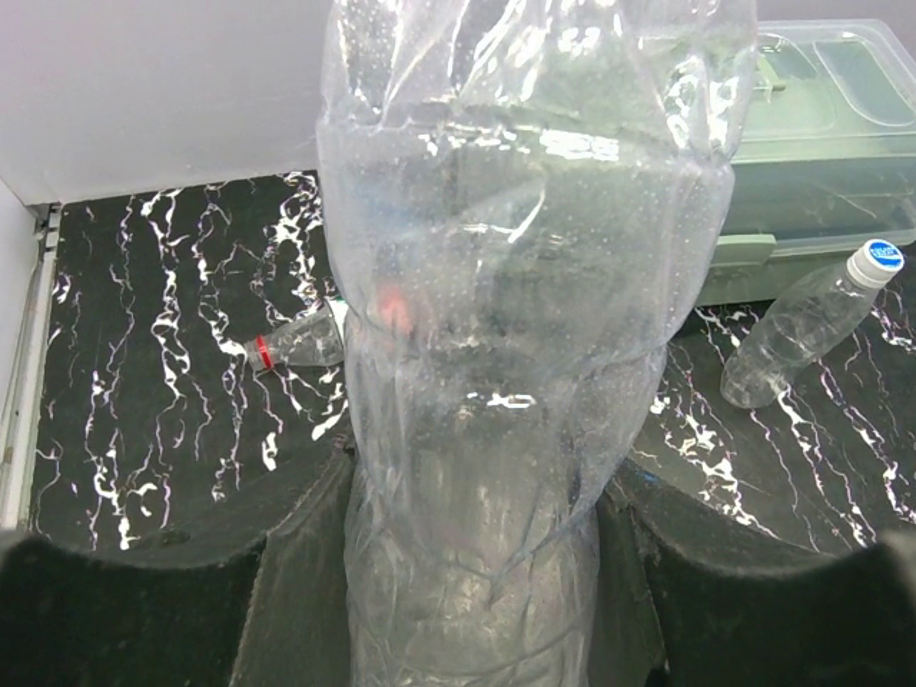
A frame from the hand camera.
[request] Moving the plain bottle near (817, 314) away from the photo's centre by pulling: which side is the puller on, left or right?
[reply] Right.
[request] Sliding the plain bottle near (817, 314) straight sideways out of the frame, which way is the longer trip, right or left?
[reply] Left.
